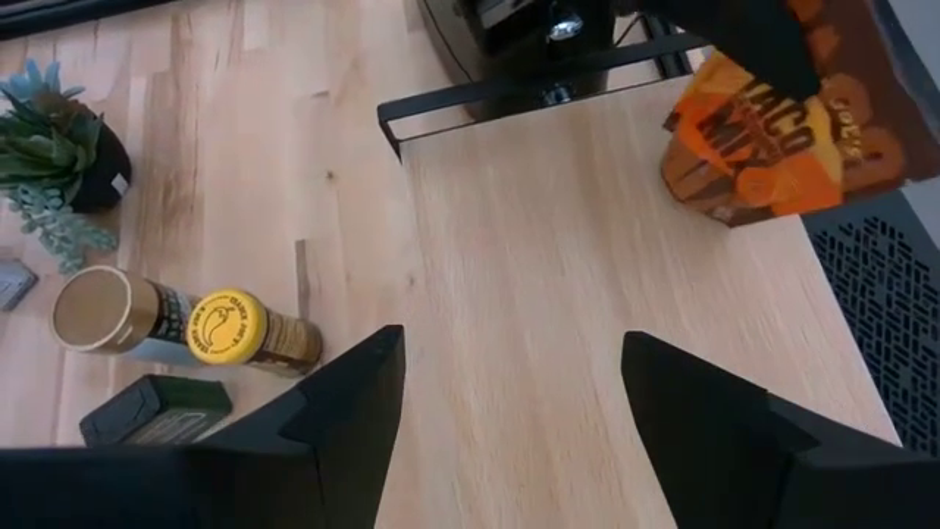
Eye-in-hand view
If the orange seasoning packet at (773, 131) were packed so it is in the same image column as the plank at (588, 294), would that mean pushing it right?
no

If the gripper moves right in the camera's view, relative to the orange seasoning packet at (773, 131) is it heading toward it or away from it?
toward it

